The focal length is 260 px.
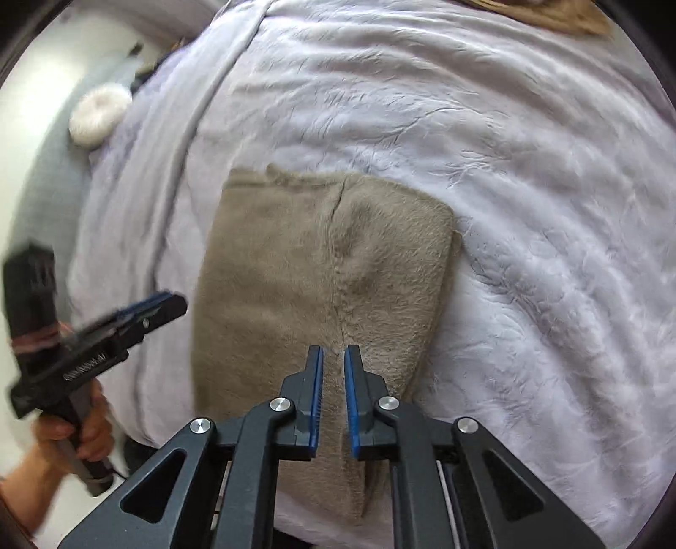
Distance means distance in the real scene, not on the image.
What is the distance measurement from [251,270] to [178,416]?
0.874 feet

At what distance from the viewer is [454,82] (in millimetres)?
174

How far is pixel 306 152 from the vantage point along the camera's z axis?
0.799ft

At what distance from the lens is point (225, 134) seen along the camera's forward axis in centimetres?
32.6

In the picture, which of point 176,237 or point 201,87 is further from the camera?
point 201,87

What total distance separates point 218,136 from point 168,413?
424 millimetres

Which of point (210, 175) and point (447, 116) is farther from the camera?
point (210, 175)

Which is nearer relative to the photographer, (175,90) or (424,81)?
(424,81)

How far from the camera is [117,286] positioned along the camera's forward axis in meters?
0.410

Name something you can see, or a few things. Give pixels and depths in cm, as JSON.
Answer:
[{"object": "garment", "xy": [295, 270], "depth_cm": 15.5}, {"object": "blanket", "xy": [527, 210], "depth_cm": 14.8}]

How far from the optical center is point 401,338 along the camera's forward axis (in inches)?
5.40

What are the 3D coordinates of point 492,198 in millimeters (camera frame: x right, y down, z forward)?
(121, -67, 161)

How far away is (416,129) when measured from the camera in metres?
0.194

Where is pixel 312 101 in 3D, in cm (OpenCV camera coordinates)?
(-2.3, -22.0, 25.0)

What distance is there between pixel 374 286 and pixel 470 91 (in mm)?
215

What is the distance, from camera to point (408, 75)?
19.7cm

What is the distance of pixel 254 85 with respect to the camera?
31.8 centimetres

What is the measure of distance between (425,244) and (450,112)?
0.148 metres
